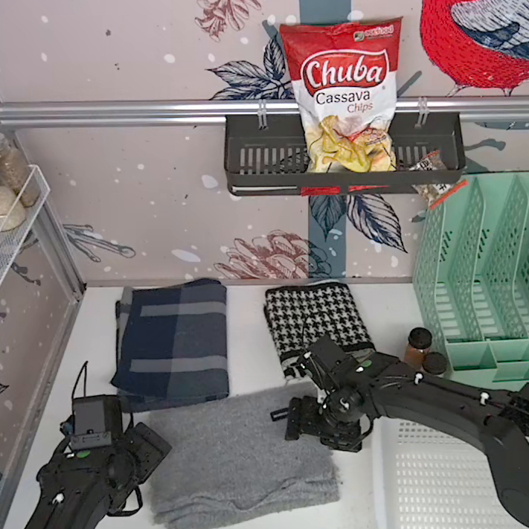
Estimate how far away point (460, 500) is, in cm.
90.6
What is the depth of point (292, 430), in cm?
86.7
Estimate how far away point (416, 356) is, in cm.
100.7
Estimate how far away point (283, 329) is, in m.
1.097
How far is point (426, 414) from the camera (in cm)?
63.9
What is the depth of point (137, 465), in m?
0.781
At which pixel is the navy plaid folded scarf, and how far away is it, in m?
(176, 332), 1.118 m
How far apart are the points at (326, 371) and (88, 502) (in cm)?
35.7
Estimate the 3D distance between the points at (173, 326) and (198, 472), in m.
0.353
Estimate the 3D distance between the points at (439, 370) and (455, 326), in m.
0.219
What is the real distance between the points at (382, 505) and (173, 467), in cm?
35.5
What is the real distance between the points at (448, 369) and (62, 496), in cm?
66.0
